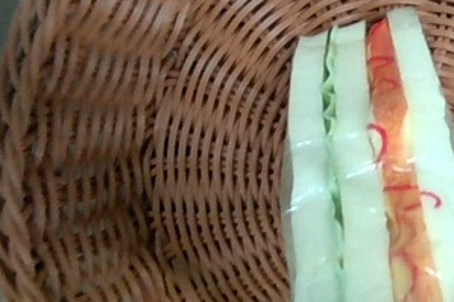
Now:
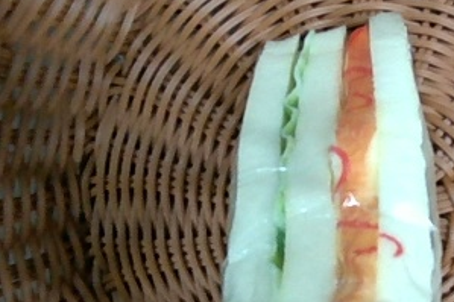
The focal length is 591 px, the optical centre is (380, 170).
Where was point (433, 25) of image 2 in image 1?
[450, 16]
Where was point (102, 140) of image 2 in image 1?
[160, 126]
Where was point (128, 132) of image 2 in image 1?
[182, 119]
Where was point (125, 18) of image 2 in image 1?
[177, 18]
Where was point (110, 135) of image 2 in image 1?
[167, 122]
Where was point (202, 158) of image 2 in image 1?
[248, 140]
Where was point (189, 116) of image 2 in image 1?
[235, 102]
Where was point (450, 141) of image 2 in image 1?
out of view
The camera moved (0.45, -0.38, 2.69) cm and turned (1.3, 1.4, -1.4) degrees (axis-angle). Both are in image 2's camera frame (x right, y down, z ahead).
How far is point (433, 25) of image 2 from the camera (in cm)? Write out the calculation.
Match in image 1: (450, 16)
Lens distortion: small
Without the rotation = (450, 16) rotated by (-1.3, -1.4, 1.4) degrees = (439, 32)
Shift in y = 32 - 25 = 7 px, too small to triangulate
Estimated depth ≈ 21.2 cm
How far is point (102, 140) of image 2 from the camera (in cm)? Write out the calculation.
Match in image 1: (160, 126)
Lens distortion: small
Without the rotation = (160, 126) rotated by (-1.3, -1.4, 1.4) degrees = (145, 134)
Shift in x = 145 - 102 = 43 px
Pixels from centre = 145 - 380 = -235 px
Depth = (focal length × move right - pixels from centre × move ahead) / shift = (591 × 0.45 - (-235) × 2.69) / 43 = (265.95 - (-632.15)) / 43 = 898.1 / 43 = 20.9 cm
